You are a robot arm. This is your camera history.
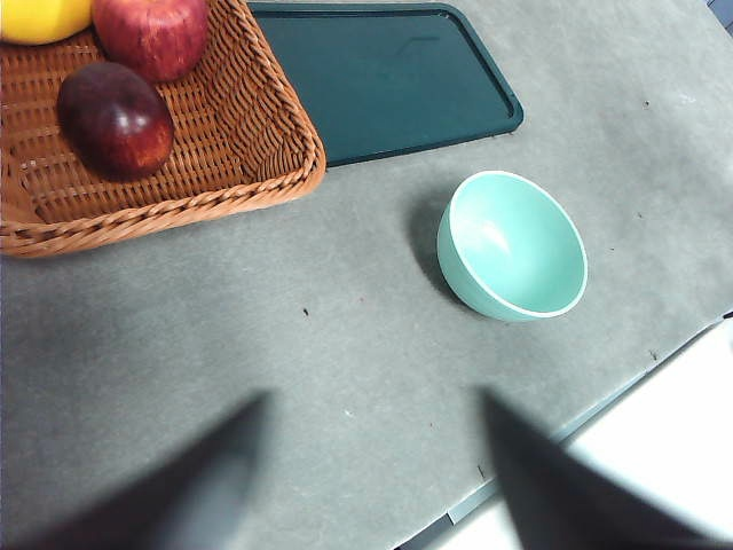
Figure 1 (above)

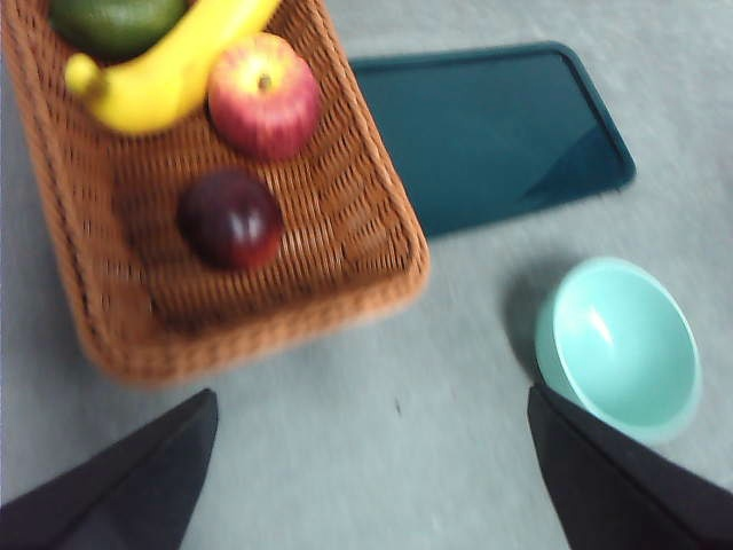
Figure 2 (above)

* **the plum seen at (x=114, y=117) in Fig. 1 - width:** 5.5 cm.
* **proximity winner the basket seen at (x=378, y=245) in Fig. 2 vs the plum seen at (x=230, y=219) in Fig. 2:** The plum.
